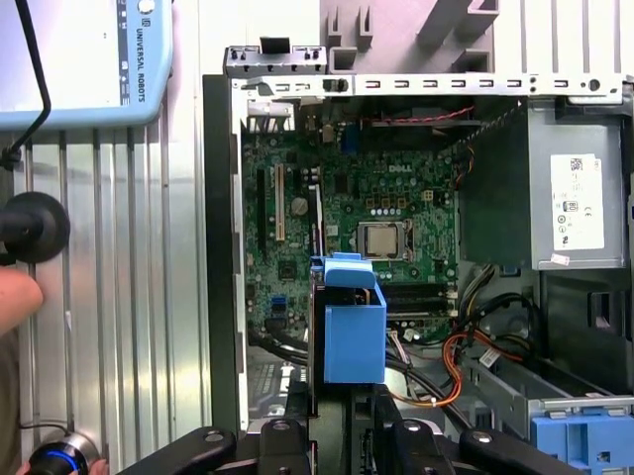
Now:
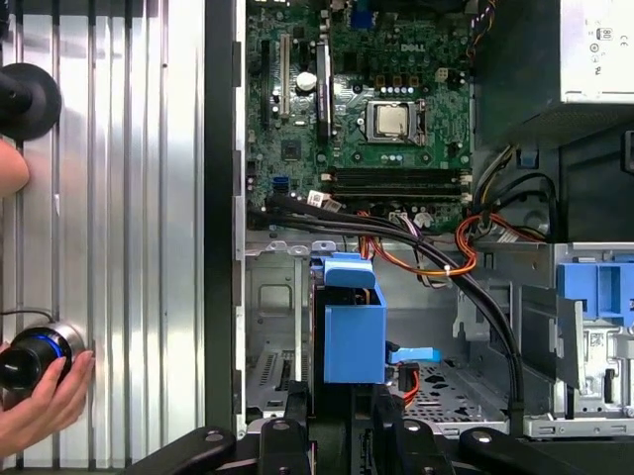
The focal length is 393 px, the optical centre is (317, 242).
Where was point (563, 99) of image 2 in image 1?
[534, 267]
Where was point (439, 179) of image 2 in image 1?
[427, 293]
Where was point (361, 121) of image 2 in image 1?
[352, 241]
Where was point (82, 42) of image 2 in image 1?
[88, 169]
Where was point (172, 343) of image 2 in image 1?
hidden
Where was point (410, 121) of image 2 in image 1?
[399, 240]
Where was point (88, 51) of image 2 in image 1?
[94, 177]
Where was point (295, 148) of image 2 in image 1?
[291, 269]
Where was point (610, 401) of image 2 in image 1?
out of view
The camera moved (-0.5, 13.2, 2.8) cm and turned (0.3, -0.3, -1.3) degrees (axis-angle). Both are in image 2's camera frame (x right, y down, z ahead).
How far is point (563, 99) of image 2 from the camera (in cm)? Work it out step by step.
Same point in image 1: (534, 267)
Lens distortion: small
Corrected for the turn = (534, 267) rotated by (-0.3, 0.3, 1.3) degrees = (536, 274)
Disparity in y = 274 - 99 = 175 px
Pixels from centre = 274 - 242 = 32 px
Depth = (focal length × move down - pixels from centre × move ahead) / disparity = (393 × 13.2 - 32 × 2.8) / 175 = (5187.6 - 89.6) / 175 = 5098 / 175 = 29.1 cm
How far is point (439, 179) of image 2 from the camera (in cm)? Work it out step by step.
Same point in image 1: (427, 293)
Lens distortion: small
Corrected for the turn = (427, 293) rotated by (-0.3, 0.3, 1.3) degrees = (428, 298)
Disparity in y = 298 - 179 = 119 px
Pixels from centre = 298 - 242 = 56 px
Depth = (focal length × move down - pixels from centre × move ahead) / disparity = (393 × 13.2 - 56 × 2.8) / 119 = (5187.6 - 156.8) / 119 = 5030.8 / 119 = 42.3 cm
